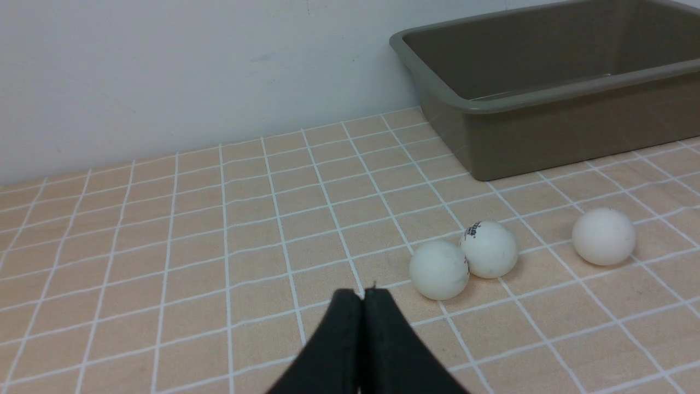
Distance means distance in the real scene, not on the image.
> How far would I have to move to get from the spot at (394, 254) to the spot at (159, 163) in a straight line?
roughly 30 centimetres
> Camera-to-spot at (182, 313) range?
roughly 35 centimetres
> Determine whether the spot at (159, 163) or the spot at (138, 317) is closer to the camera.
the spot at (138, 317)
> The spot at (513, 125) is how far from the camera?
roughly 40 centimetres
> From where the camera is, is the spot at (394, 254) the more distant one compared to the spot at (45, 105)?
no
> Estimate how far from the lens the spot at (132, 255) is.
roughly 41 centimetres
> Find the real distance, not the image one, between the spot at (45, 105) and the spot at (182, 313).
roughly 31 centimetres
